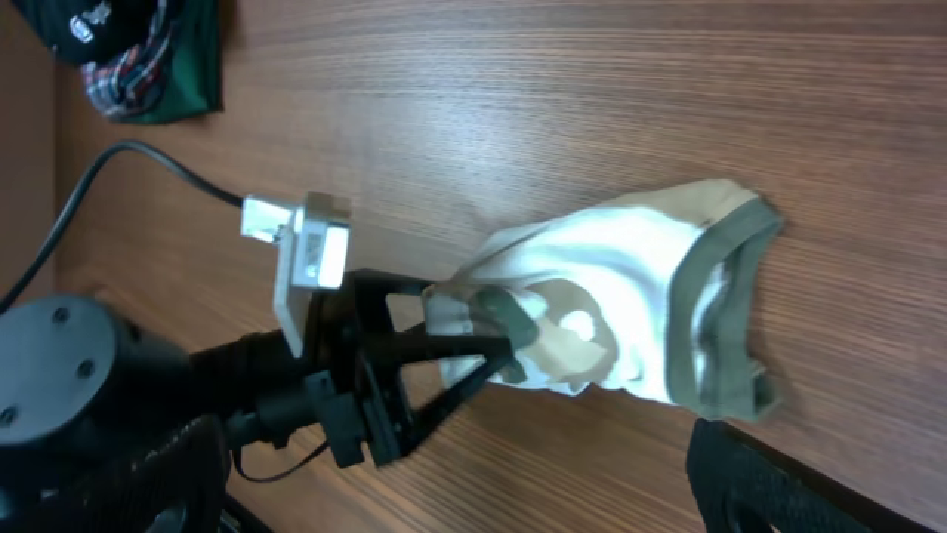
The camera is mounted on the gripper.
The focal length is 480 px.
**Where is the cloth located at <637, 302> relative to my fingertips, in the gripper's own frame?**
9.0 cm to the right, 5.6 cm down, 15.8 cm forward

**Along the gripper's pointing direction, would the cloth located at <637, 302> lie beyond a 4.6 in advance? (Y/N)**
Y

